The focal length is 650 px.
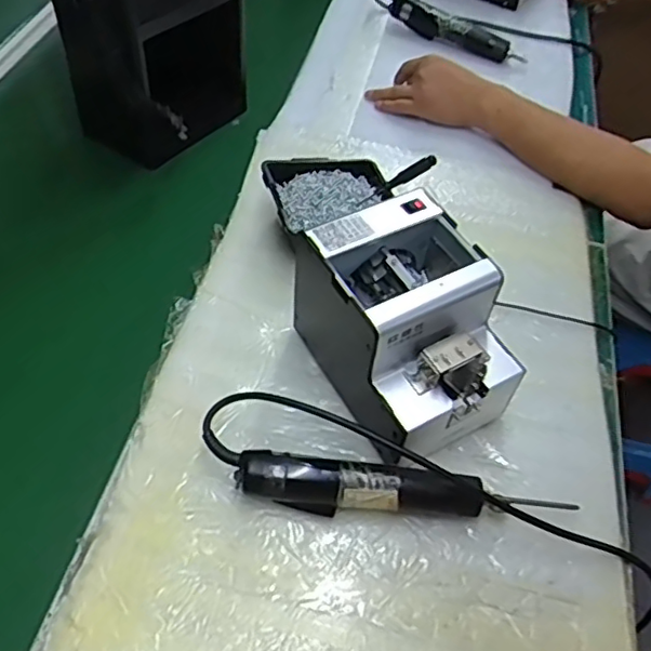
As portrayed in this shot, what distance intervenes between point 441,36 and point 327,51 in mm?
187

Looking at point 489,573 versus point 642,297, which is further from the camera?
point 642,297

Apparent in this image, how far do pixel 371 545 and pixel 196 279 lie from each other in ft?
1.097

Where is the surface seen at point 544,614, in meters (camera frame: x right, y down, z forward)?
(0.169, 0.223, 0.500)

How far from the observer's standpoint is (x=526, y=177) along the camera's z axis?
0.832 meters

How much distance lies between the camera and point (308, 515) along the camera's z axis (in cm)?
53.5

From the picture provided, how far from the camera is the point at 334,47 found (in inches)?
41.09

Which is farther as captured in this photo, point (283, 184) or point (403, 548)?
point (283, 184)

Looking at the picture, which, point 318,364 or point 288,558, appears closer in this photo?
point 288,558

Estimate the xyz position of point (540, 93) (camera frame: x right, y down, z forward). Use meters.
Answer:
(0.352, -0.381, 1.064)

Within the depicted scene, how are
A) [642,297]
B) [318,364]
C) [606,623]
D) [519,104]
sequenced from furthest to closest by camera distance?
[642,297], [519,104], [318,364], [606,623]

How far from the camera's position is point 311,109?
2.943 ft

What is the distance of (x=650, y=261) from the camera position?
3.069 ft

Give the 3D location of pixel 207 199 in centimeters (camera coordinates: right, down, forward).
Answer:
(-15.3, -16.3, 83.6)

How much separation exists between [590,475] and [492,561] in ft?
0.415

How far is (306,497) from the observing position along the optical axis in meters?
0.525

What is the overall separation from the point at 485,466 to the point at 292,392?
7.35 inches

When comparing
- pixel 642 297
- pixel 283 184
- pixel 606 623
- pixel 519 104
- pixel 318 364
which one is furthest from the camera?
pixel 642 297

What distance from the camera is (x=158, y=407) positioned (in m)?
0.591

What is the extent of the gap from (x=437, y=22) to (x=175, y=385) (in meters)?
0.775

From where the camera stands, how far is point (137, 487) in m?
0.541

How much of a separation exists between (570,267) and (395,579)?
410 mm

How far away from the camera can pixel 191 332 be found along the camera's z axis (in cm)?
65.0
